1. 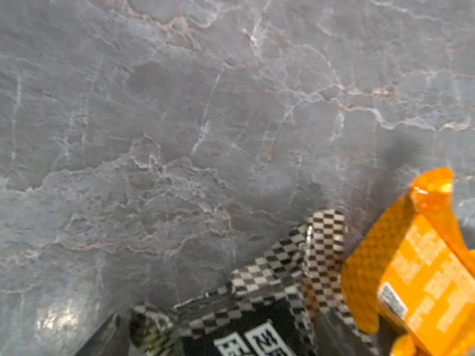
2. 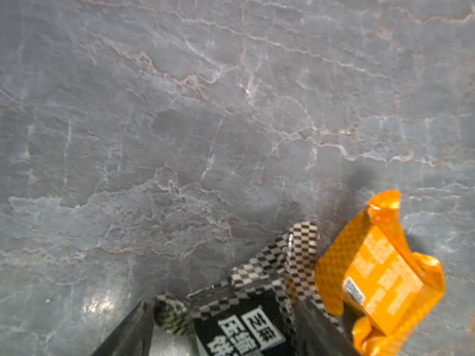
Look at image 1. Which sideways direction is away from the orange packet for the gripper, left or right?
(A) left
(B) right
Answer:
(A) left
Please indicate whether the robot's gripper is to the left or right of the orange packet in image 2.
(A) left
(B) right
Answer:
(A) left
